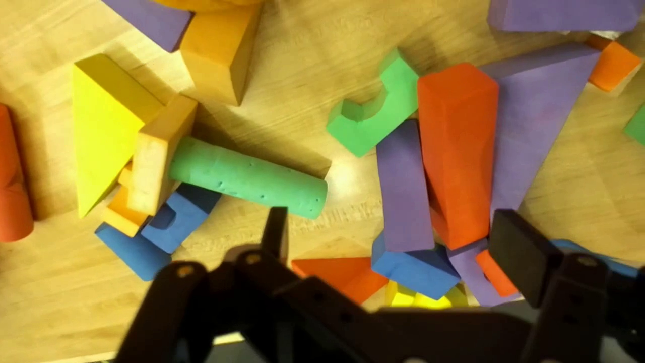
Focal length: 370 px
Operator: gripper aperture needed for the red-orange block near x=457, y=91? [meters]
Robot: Approximately 0.047 meters.
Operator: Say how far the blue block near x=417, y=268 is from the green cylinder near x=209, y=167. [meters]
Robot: About 0.202 meters.
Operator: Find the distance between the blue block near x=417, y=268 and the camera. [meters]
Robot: Close to 0.333 meters.
